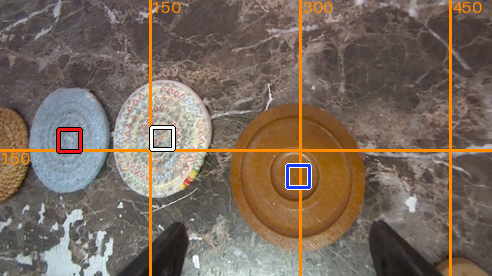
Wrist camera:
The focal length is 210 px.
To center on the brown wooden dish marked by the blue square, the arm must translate right.
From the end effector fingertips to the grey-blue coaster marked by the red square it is 25.8 centimetres.
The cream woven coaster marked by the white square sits 15.6 centimetres from the gripper's fingertips.
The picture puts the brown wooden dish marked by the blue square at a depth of 17.3 centimetres.
